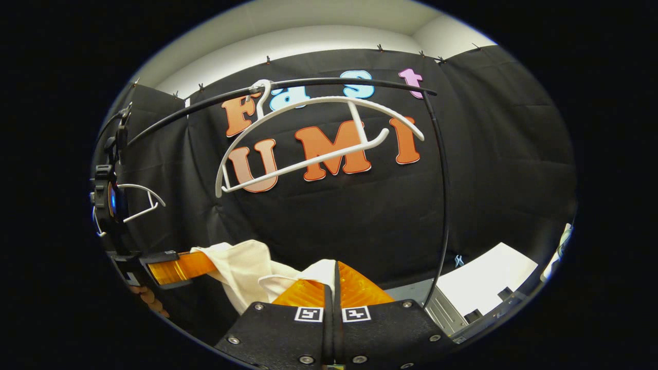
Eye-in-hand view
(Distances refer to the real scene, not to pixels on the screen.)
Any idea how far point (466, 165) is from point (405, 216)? Best guess: 635 mm.
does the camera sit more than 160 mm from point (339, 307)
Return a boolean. false
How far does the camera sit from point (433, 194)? Roughly 896 mm.
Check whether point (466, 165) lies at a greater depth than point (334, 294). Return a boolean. true
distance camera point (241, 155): Somewhere near 858 mm.
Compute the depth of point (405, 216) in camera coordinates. It's 916 mm away.
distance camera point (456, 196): It's roughly 905 mm from the lens.
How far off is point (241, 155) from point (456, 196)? Around 1448 mm, point to point.
